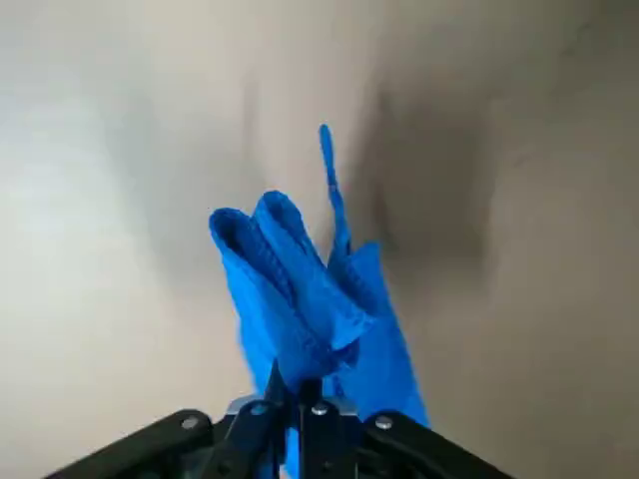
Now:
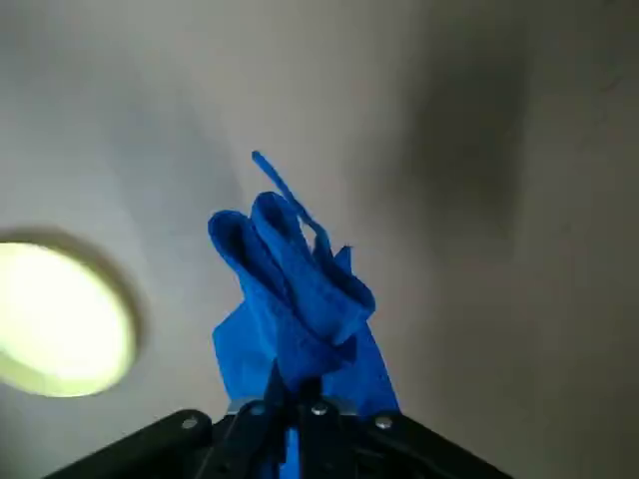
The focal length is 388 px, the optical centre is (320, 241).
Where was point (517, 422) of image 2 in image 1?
[446, 388]
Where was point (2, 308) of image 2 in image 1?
out of view
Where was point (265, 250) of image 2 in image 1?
moved
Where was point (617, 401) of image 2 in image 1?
[546, 366]
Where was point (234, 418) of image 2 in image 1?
on the gripper
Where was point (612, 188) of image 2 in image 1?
[585, 115]
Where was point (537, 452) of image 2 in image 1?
[461, 421]
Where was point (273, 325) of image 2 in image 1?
moved
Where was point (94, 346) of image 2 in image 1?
out of view
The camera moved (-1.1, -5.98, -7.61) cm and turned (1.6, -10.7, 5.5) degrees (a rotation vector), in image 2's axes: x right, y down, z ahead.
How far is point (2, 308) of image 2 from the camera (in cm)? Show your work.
Match in image 1: out of view, so can't triangulate
Estimated depth ~ 39.5 cm
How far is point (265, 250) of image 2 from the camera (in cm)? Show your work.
Match in image 1: it moved, so can't triangulate
Estimated depth ~ 13.6 cm
